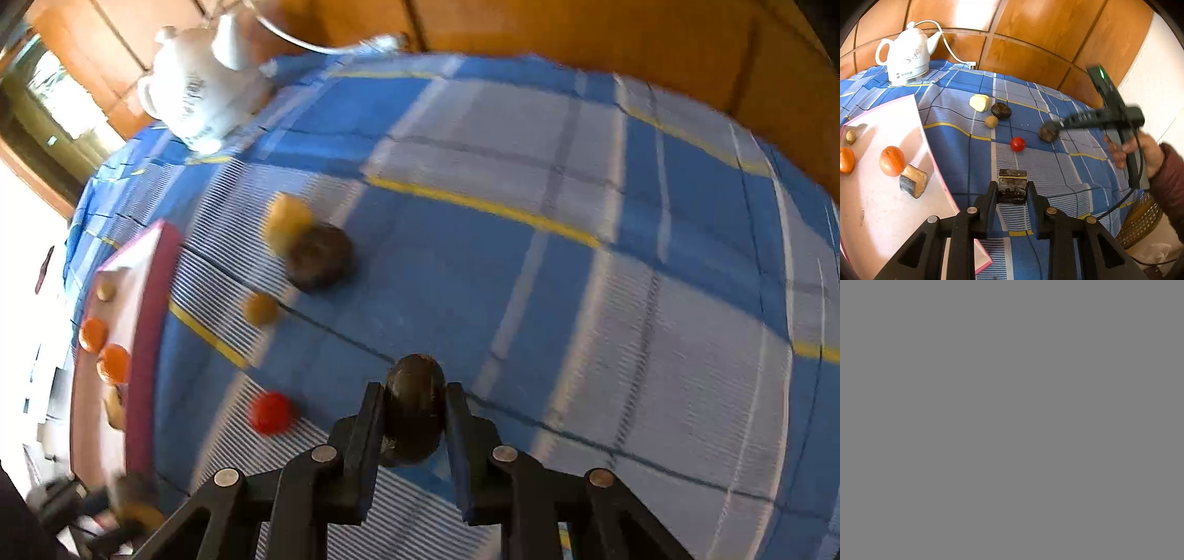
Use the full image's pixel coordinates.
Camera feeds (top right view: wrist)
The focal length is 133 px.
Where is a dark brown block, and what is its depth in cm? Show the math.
Location: (1012, 181)
Endpoints: (997, 185), (1026, 187)
Size in pixels = sqrt((1026 - 997)^2 + (187 - 185)^2) = 29 px
Real size: about 2.5 cm
Depth = focal length * real size / size in pixels = 133 * 2.5 / 29 = 11.5 cm
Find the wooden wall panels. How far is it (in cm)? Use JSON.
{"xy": [1033, 43], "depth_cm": 39.4}
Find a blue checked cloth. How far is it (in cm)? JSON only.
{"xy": [1055, 172], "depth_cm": 23.2}
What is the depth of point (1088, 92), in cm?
59.3
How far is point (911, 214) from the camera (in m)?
0.108
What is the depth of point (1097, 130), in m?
0.431
